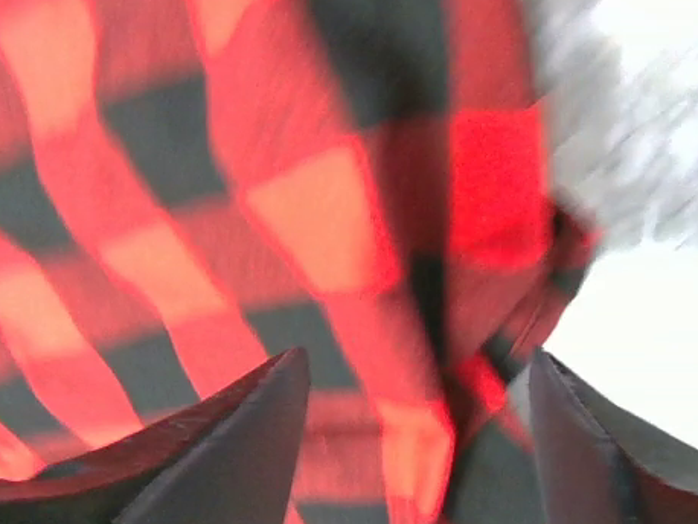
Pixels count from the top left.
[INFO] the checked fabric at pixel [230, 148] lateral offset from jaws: 5.3 cm left
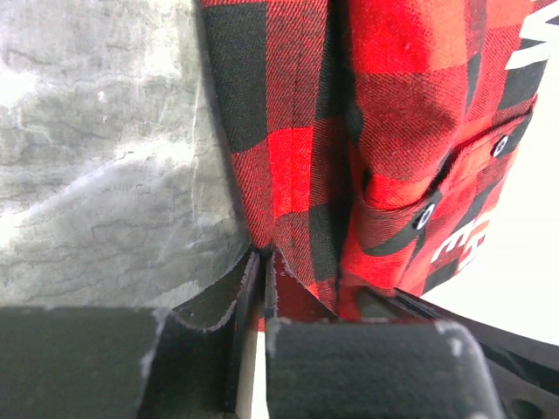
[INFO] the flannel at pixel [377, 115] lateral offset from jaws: 4.0 cm right
